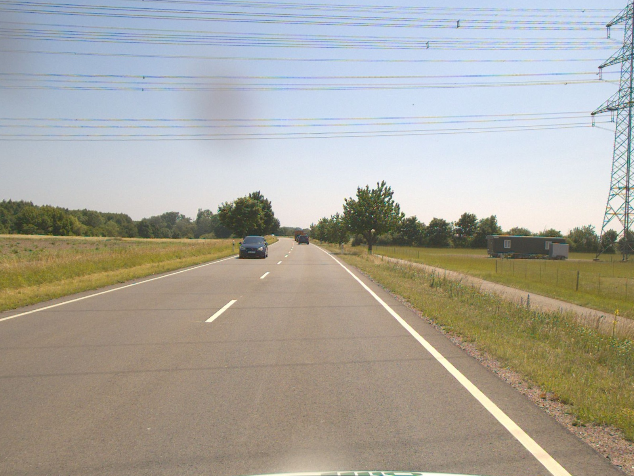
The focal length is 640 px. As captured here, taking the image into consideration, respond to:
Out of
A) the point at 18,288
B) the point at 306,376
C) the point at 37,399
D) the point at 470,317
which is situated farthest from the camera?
the point at 18,288

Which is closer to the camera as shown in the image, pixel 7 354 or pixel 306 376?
pixel 306 376

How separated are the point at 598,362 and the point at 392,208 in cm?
4957

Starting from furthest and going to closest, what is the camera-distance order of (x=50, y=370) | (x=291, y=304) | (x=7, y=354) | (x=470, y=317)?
(x=291, y=304)
(x=470, y=317)
(x=7, y=354)
(x=50, y=370)

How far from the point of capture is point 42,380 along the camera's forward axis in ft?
22.4

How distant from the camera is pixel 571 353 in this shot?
9033 mm

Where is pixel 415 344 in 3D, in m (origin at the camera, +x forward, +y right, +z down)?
(9.18, 1.43, 1.46)

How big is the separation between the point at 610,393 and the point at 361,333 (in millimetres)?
4495

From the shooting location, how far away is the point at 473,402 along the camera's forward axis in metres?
5.98

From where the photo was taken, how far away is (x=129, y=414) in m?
5.59

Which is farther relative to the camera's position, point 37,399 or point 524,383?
point 524,383

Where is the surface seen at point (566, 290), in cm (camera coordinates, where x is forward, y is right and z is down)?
(3160, 1244, 251)

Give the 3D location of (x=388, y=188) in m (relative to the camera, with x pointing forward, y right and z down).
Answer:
(58.95, 6.61, -4.40)

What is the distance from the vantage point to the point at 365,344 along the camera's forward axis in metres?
9.13

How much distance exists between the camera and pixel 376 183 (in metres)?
58.7

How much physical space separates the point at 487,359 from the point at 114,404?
15.4 feet

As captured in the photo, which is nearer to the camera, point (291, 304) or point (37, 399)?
point (37, 399)

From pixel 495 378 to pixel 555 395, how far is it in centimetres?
74

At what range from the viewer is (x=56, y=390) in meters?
6.38

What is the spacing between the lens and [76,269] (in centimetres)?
2210

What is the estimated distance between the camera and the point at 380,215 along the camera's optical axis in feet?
187

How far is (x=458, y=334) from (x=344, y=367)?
3.42 m

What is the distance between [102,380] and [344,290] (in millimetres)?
11925
